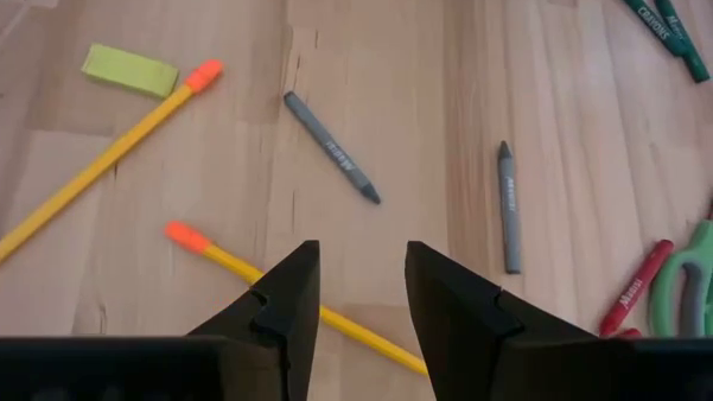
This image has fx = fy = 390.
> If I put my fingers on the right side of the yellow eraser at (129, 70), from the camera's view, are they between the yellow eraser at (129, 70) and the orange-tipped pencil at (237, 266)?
yes
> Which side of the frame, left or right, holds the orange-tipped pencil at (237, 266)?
left
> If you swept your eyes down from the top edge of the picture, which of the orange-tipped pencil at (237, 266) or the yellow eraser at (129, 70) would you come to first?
the yellow eraser
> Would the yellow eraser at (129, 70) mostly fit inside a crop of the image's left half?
yes
